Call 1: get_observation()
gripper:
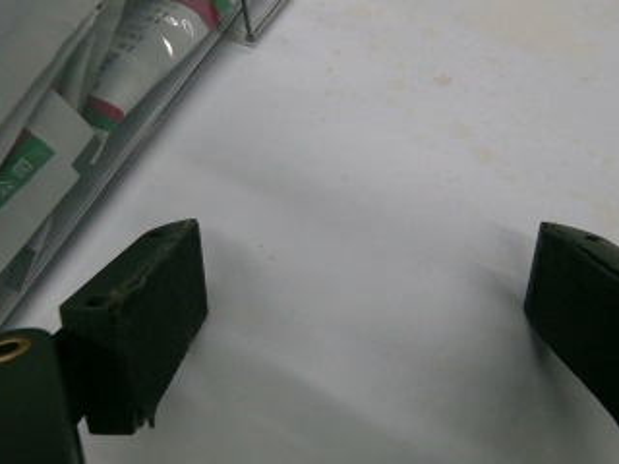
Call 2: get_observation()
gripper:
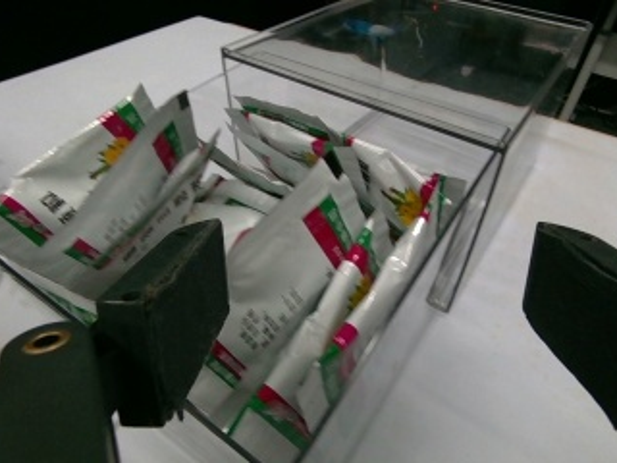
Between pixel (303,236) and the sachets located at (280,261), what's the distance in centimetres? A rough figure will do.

1 cm

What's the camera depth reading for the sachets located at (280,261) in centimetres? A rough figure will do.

13 cm

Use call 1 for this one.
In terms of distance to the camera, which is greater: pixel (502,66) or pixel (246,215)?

Pixel (502,66)

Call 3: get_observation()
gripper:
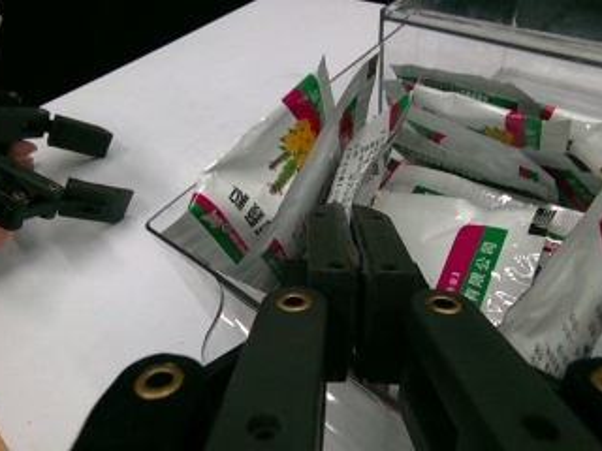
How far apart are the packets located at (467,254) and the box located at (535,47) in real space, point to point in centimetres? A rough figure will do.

9 cm

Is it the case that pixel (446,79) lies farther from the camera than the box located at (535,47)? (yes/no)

Yes

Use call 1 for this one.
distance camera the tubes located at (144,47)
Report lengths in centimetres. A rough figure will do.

12 cm

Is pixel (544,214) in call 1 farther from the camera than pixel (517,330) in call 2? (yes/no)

No

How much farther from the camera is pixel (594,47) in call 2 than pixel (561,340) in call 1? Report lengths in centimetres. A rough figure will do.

133 cm

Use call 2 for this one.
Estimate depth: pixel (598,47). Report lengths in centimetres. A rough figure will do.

140 cm

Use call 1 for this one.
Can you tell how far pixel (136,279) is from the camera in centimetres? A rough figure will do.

7 cm

